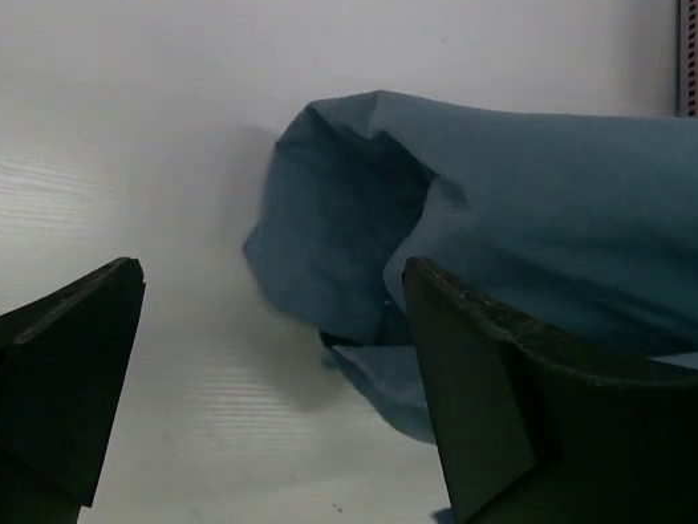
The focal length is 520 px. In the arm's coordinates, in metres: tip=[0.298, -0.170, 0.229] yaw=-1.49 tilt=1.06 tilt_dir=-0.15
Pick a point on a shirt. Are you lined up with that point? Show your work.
Shirt: pixel (502, 207)
Spot straight below the gripper: (164, 275)
Offset right in the image ≈ 0.117 m
Offset up in the image ≈ 0.028 m
Image right, in the arm's axes = (cos(yaw), sin(yaw)) = (cos(-1.49), sin(-1.49)) = (0.081, -0.997)
Image up, in the arm's axes = (-sin(yaw), cos(yaw)) = (0.997, 0.081)
Move = offset right · image right + offset up · image up = 0.117 · (0.081, -0.997) + 0.028 · (0.997, 0.081) = (0.037, -0.114) m
New position = tip + move = (0.298, -0.170) + (0.037, -0.114) = (0.335, -0.284) m
Distance to move = √(0.037² + (-0.114)²) = 0.120 m
Lined up (within 0.02 m)? 0.120 ≥ 0.02, so no
